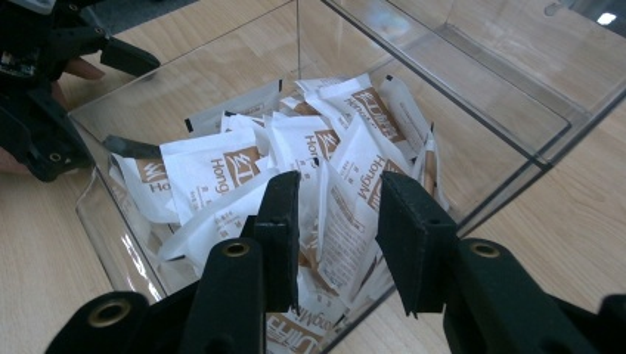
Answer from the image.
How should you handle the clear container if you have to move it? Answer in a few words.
Keep it level, grip gently

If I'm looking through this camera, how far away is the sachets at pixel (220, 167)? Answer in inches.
6.6 inches

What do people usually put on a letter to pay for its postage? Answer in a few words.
A postage stamp

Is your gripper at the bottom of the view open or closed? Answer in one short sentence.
Your gripper is open.

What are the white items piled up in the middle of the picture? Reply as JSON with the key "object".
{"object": "paper sachets"}

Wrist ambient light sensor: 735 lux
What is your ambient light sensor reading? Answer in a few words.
735 lux

